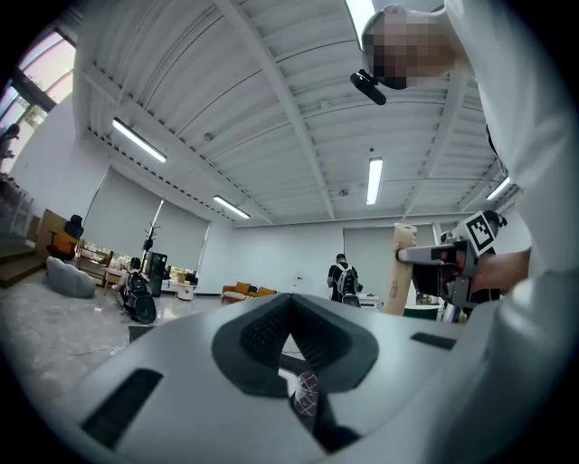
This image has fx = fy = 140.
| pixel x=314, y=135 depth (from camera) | 1.69 meters |
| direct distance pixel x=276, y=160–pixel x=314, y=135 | 0.80 meters |
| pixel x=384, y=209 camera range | 3.29 meters |
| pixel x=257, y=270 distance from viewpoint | 4.31 meters |
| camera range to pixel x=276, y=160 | 2.23 meters |
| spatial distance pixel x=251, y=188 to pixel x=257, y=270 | 2.63 meters |
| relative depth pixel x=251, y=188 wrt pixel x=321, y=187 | 0.60 meters |
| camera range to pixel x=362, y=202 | 3.15 meters |
